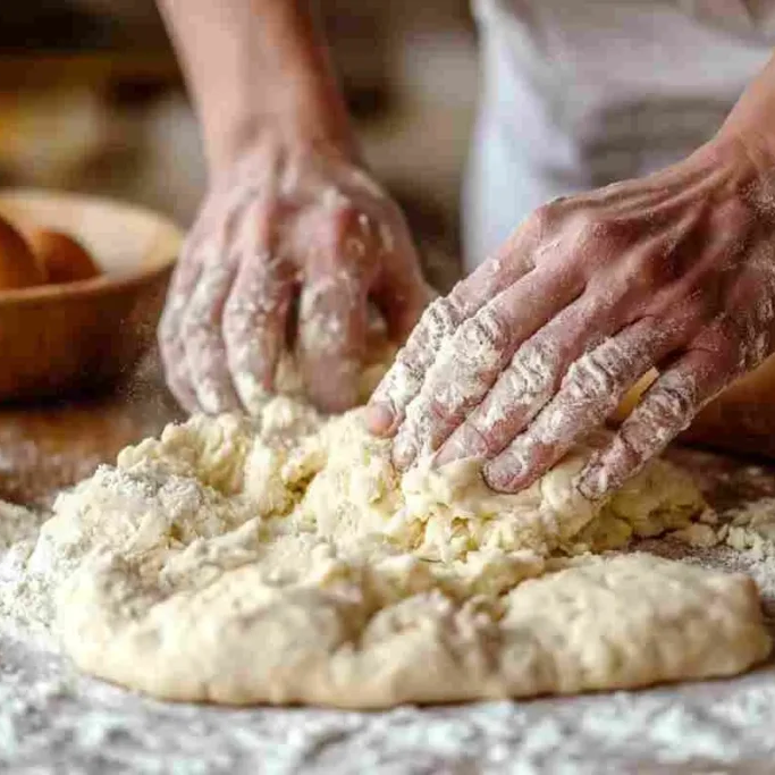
[request] For this image, determine the depth of the dough seen at column 373, row 572. Measure in inches.
[reply] 28.0 inches
[request] For this image, determine the depth of the spot at column 525, row 53. Measure in inches.
[reply] 41.1 inches
[request] For this image, determine the depth of the spot at column 251, row 258. Measure in inches.
[reply] 35.4 inches
[request] For this image, determine the depth of the spot at column 510, row 352. Measure in inches.
[reply] 30.3 inches
[request] For this image, determine the depth of the spot at column 611, row 297. Measure in inches.
[reply] 30.2 inches
[request] How far is the spot at column 611, row 297 away from the dough seen at column 373, row 572 (inches)?
[reply] 5.3 inches
